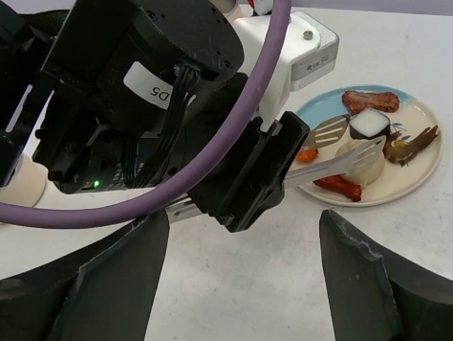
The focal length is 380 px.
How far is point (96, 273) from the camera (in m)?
0.086
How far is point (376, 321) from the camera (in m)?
0.080
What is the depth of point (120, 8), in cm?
14.1
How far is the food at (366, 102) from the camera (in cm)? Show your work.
Physical span ≈ 7.5 cm
Endpoints: (343, 102), (399, 102)
Span in pixels = 399 − 343 = 56 px
Depth = focal length × physical span ÷ span in pixels = 380 × 7.5 ÷ 56 = 50.9 cm
